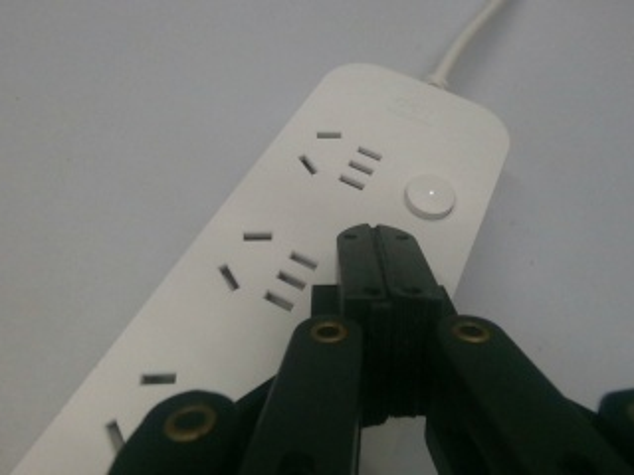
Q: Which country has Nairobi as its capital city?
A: Kenya
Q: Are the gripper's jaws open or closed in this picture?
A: The gripper is closed, with its two fingertips pressed together.
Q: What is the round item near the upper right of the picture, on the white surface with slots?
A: A white button
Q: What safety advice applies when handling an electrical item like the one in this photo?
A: Keep it dry and never poke metal objects into its slots.
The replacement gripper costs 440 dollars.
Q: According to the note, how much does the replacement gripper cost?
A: 440 dollars
Q: Depth check: is the white plastic power strip @ 302,268 in front of the surface at 68,137 from the camera's point of view? (Y/N)
A: Y.
Q: Please tell me the depth of the surface at 379,161 as seen from the camera. Answer in inches.
A: Around 5.2 in.
Q: Measure the white plastic power strip @ 302,268 to the surface at 68,137, straight line. Answer in inches.
A: Around 4.7 in.
Q: From where the camera is, is the surface at 10,266 the more distant one compared to the surface at 131,111? (Y/N)
A: N.
